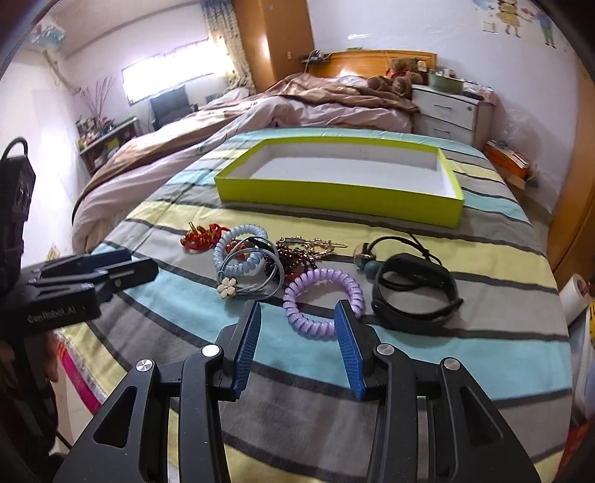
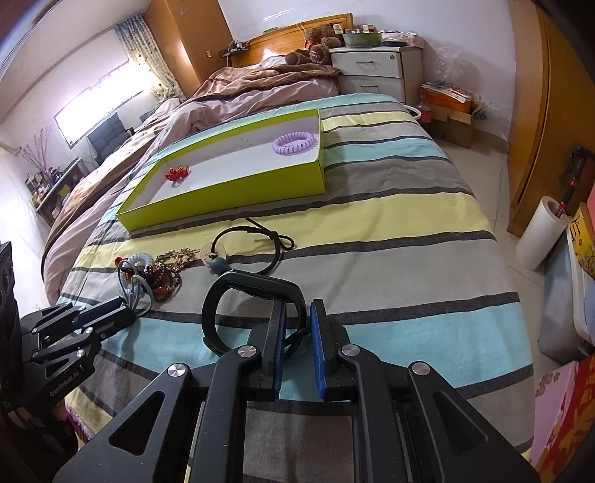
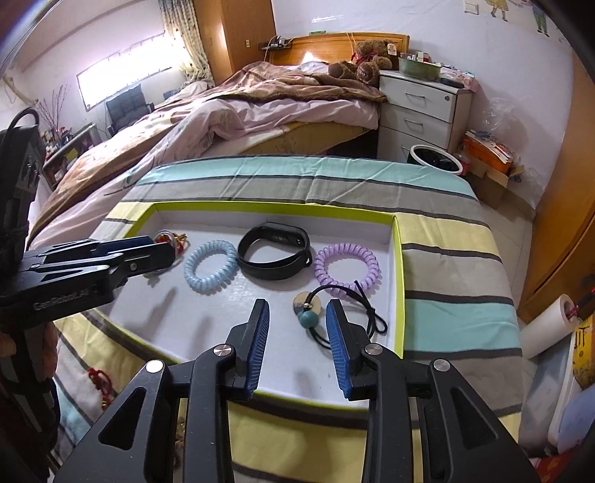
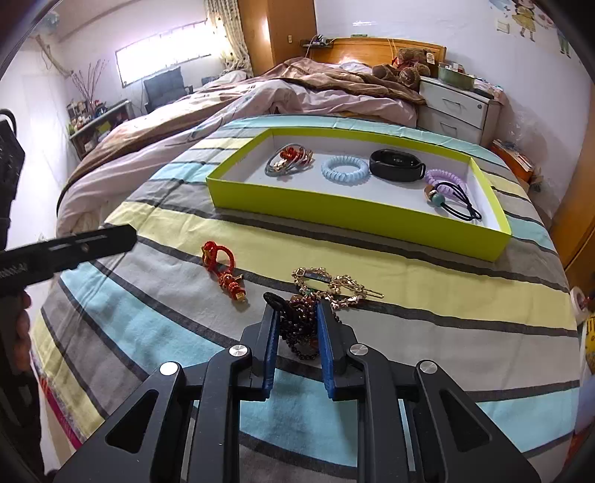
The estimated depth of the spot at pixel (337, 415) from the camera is 0.095 m.
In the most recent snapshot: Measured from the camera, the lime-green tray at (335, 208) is 0.171 m away.
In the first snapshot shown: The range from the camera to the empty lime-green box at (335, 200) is 0.222 m.
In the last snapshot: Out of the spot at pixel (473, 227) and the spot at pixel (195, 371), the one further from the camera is the spot at pixel (473, 227).
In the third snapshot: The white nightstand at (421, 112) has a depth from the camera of 0.784 m.
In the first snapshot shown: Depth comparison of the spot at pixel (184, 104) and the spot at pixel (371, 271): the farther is the spot at pixel (184, 104).
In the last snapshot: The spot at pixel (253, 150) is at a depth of 0.267 m.
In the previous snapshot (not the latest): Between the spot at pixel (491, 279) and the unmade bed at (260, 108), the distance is 0.889 m.
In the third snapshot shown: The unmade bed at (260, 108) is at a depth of 0.756 m.
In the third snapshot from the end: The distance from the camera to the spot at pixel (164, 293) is 0.168 m.
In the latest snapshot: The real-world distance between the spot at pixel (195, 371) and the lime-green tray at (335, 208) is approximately 0.143 m.
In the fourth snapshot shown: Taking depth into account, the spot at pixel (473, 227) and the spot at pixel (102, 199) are 0.808 m apart.
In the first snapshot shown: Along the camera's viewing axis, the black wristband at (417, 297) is 0.147 m out.
